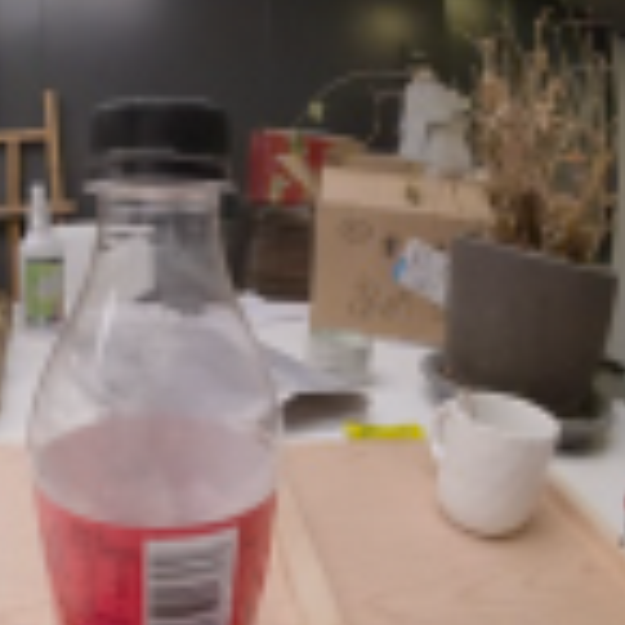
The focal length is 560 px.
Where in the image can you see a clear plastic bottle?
[157,441]

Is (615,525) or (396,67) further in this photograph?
(396,67)

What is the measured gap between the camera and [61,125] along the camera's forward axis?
2.17 metres

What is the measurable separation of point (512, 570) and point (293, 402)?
1.051 ft

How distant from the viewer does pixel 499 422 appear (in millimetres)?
450

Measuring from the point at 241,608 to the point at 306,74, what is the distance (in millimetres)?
2679

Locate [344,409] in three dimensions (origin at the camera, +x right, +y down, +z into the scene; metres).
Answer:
(0.037, 0.104, 0.616)

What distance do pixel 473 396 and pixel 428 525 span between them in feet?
0.35

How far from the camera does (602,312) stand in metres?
0.57

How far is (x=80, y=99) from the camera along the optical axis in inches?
85.79

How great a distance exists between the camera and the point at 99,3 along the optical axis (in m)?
2.11

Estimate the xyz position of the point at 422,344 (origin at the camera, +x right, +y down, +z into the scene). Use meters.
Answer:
(0.185, 0.048, 0.930)

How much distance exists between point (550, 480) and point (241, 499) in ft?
1.55

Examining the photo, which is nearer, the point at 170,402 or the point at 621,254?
the point at 170,402

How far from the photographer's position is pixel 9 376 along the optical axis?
0.60 m

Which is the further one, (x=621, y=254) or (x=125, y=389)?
(x=621, y=254)

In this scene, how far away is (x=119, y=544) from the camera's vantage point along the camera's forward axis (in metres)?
0.08

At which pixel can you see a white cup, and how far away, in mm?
(499, 460), 373 mm

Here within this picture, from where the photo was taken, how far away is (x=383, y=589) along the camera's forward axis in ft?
1.07
